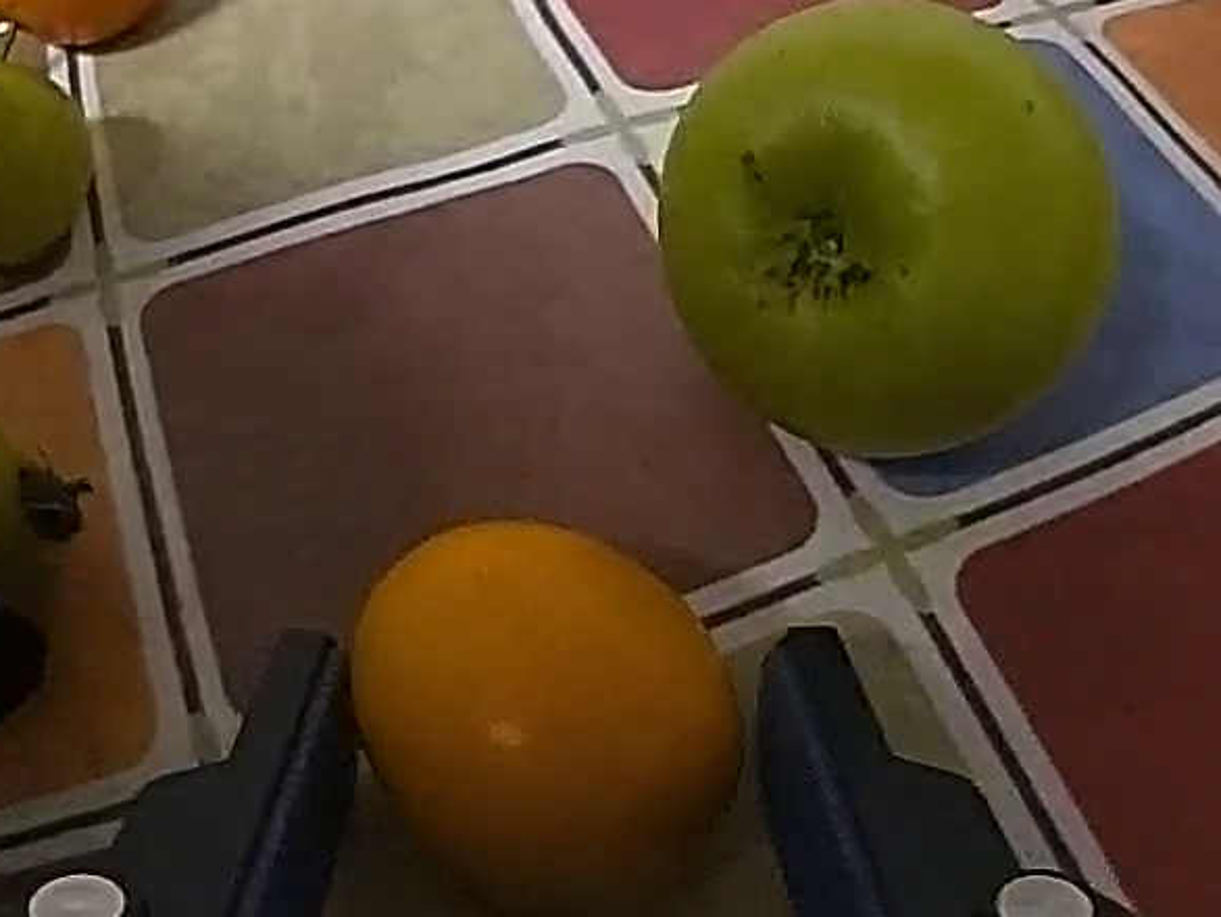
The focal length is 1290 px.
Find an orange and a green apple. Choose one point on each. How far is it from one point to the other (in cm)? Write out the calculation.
Orange: at (542, 703), depth ~ 10.0 cm
Green apple: at (890, 205), depth ~ 11.9 cm
Gap across the image ~ 5.3 cm
Depth gap = 11.9 - 10.0 = 1.9 cm
Distance = sqrt(gap across the image**2 + depth gap**2) = sqrt(5.3**2 + 1.9**2) = 5.6 cm
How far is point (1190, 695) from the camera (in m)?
0.123
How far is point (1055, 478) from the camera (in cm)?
14.2
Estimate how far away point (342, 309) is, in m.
0.166
